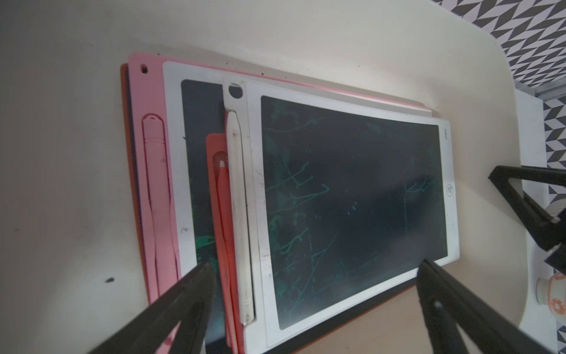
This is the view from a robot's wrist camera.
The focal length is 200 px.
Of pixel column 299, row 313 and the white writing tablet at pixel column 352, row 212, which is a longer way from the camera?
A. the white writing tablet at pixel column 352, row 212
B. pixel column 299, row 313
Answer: A
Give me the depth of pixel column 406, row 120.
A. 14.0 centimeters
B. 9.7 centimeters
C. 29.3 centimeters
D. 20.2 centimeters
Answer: D
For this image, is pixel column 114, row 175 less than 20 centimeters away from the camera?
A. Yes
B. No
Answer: A
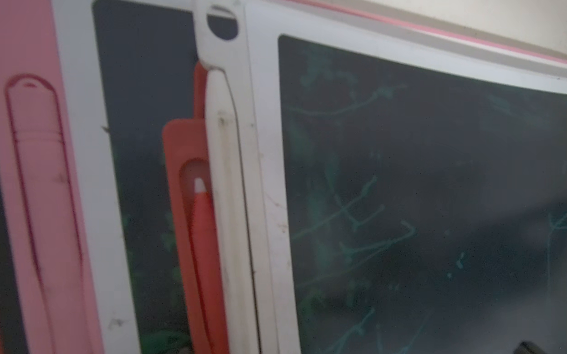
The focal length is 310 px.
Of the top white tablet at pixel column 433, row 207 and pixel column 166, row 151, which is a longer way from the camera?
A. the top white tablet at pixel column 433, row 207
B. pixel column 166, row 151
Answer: A
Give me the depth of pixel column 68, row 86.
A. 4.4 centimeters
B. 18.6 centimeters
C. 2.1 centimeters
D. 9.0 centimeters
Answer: D
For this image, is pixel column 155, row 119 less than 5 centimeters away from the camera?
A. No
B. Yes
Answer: A
